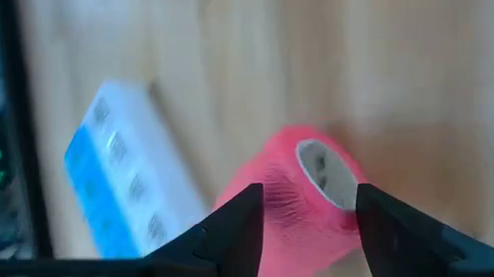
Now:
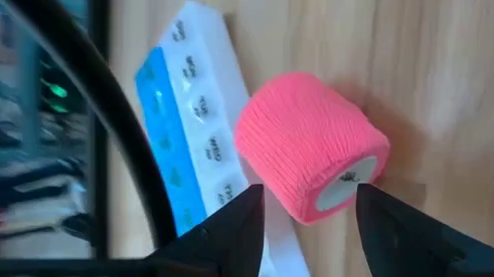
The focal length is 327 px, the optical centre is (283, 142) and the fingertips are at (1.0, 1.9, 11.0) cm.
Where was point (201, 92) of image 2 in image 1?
[136, 171]
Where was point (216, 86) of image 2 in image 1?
[150, 165]
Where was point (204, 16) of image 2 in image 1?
[126, 92]
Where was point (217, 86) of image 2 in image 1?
[151, 165]
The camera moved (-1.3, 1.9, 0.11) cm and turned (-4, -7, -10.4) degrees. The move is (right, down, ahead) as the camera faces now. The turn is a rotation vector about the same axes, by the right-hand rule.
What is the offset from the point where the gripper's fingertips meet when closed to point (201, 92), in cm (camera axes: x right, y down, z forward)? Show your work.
Match in image 1: (136, 171)
Lens distortion: small
Corrected for the turn = (136, 171) rotated by (4, 7, 10.4) degrees = (181, 125)
Disparity in y = 125 - 92 = 33 px
Pixels from centre = 125 - 142 = -17 px
Depth = (focal length * move down - pixels from centre * move ahead) / disparity = (327 * 1.9 - (-17) * 0.11) / 33 = (621.3 - (-1.87)) / 33 = 623.17 / 33 = 18.9 cm
Right of the camera = (x - centre x) * depth / focal length = (201 - 283) * 18.9 / 327 = -4.7 cm
Down from the camera = (y - centre y) * depth / focal length = (92 - 142) * 18.9 / 327 = -2.9 cm
From the fingertips = (right, down, depth) - fingertips = (-4.7, -2.9, 18.9) - (1.0, 1.9, 11.0) = (-5.7, -4.8, 7.9) cm
Is that point where the fingertips would close? no
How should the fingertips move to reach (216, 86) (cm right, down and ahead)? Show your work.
Match in image 1: (150, 165)
Lens distortion: small
Corrected for the turn = (150, 165) rotated by (4, 7, 10.4) degrees = (195, 122)
Disparity in y = 122 - 86 = 36 px
Pixels from centre = 122 - 142 = -20 px
Depth = (focal length * move down - pixels from centre * move ahead) / disparity = (327 * 1.9 - (-20) * 0.11) / 36 = (621.3 - (-2.2)) / 36 = 623.5 / 36 = 17.3 cm
Right of the camera = (x - centre x) * depth / focal length = (216 - 283) * 17.3 / 327 = -3.5 cm
Down from the camera = (y - centre y) * depth / focal length = (86 - 142) * 17.3 / 327 = -3.0 cm
From the fingertips = (right, down, depth) - fingertips = (-3.5, -3.0, 17.3) - (1.0, 1.9, 11.0) = (-4.5, -4.9, 6.3) cm
Is that point where the fingertips would close? no
